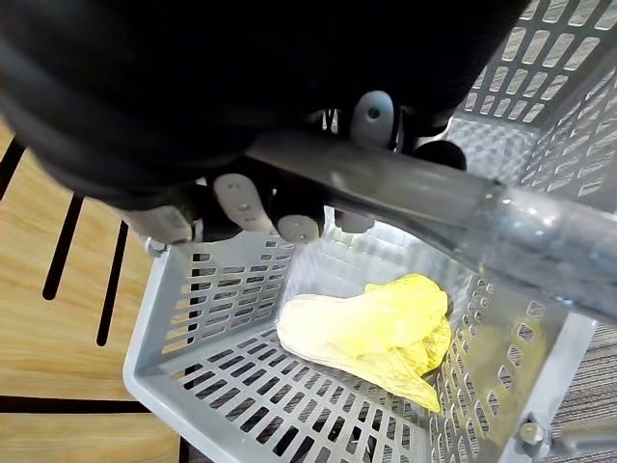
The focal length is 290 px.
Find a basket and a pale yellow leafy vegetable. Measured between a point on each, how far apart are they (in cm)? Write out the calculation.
Basket: pixel (208, 366), depth ≈ 28.3 cm
Pale yellow leafy vegetable: pixel (384, 335), depth ≈ 30.6 cm
Offset across the image ≈ 17.9 cm
Depth offset = 30.6 - 28.3 = 2.3 cm
Straight-line distance = √(offset across the image² + depth offset²) = √(17.9² + 2.3²) = 18.0 cm
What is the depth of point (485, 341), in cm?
20.4
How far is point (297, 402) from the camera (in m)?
0.258
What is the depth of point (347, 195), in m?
0.072
